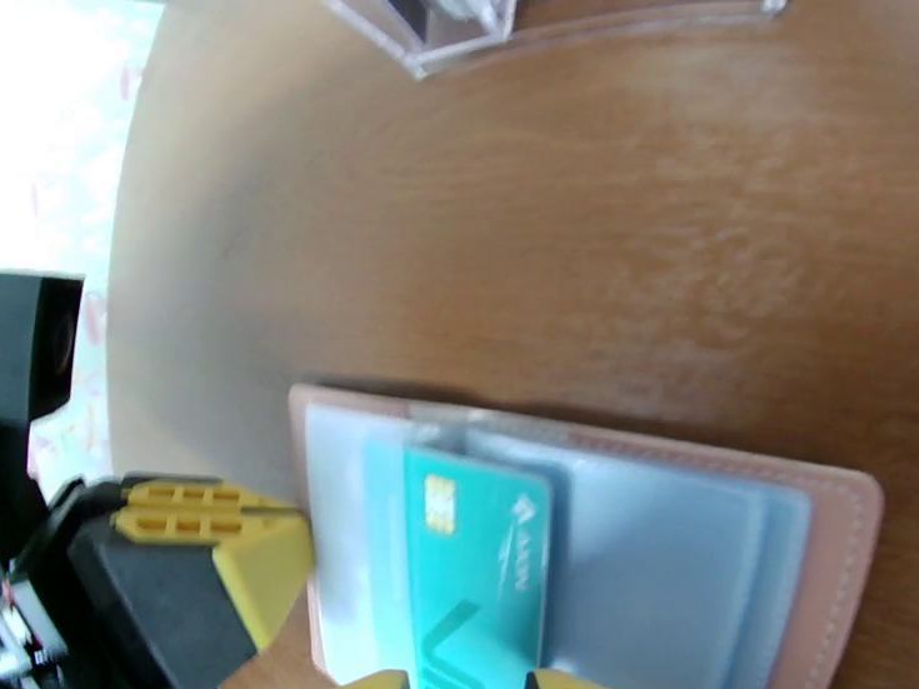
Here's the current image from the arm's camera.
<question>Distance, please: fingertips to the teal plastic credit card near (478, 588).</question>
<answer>1.1 inches</answer>
